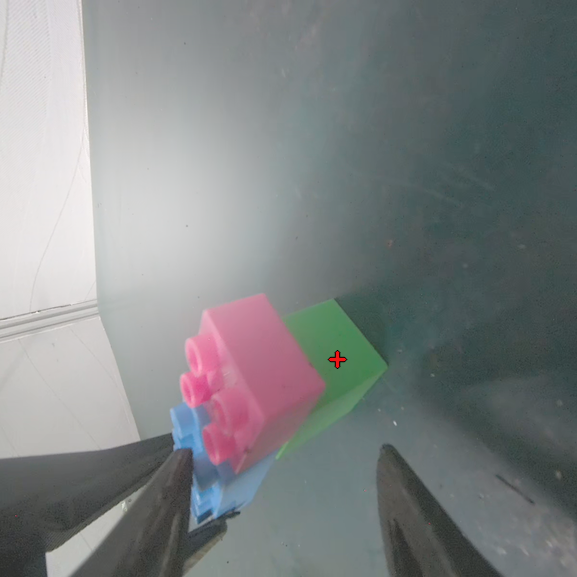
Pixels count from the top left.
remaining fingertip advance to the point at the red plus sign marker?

2.7 cm

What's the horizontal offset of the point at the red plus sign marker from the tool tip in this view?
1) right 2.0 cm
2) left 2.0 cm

1

